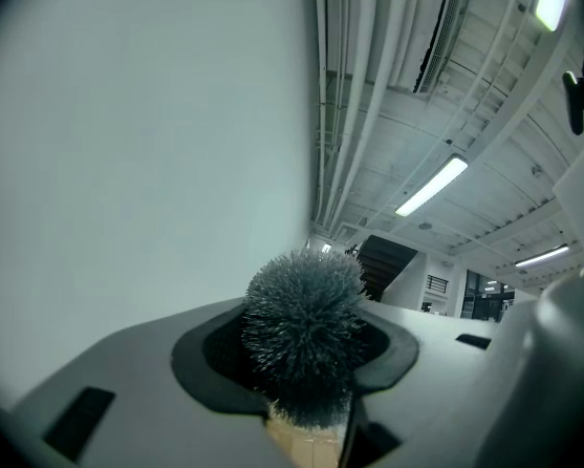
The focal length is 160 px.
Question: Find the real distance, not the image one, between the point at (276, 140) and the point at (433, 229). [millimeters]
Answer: It's about 3003 mm.

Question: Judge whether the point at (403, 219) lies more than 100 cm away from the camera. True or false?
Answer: true

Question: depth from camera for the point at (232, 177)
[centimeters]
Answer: That's 56.6 cm.

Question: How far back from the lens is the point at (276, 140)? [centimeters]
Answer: It's roughly 77.6 cm from the lens.

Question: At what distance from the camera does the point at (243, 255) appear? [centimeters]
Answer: That's 91.3 cm.

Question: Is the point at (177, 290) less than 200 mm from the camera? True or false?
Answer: false

